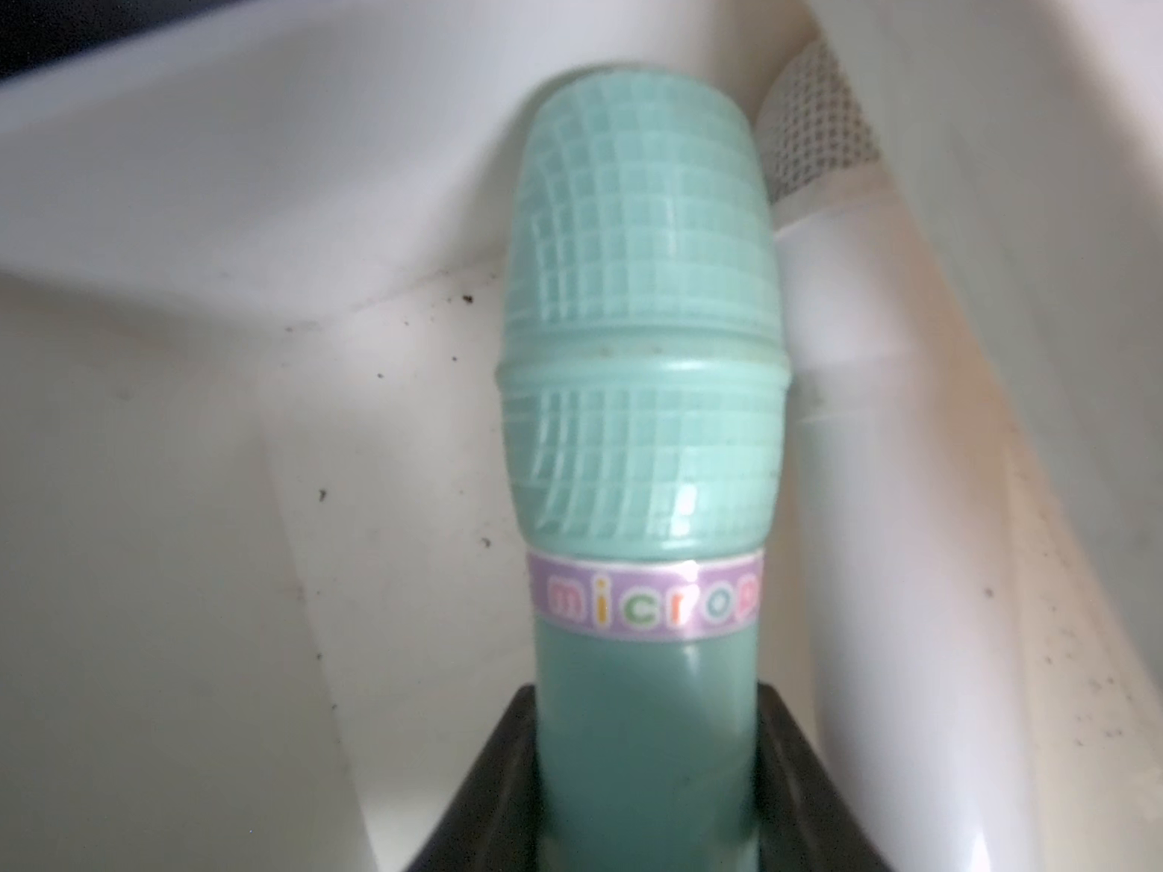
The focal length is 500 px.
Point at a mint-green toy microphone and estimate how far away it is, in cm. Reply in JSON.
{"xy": [644, 372], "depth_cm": 6.8}
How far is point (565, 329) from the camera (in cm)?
7.0
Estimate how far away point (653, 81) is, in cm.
7.1
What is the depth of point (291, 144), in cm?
6.5
